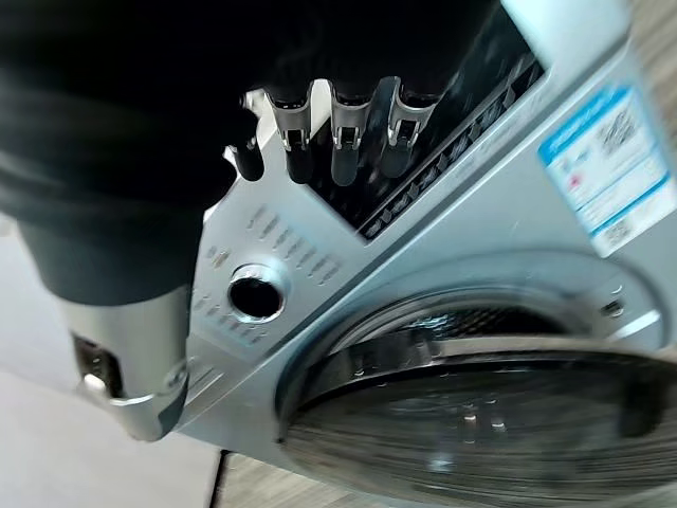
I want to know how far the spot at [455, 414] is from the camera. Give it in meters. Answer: 0.266 meters.
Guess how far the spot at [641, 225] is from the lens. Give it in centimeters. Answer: 24.0 centimeters.
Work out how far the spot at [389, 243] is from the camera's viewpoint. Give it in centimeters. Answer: 25.5 centimeters.
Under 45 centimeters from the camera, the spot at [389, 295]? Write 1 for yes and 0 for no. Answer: 1
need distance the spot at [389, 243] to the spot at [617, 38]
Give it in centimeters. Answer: 17.4 centimeters.
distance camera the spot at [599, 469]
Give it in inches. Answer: 11.6 inches.
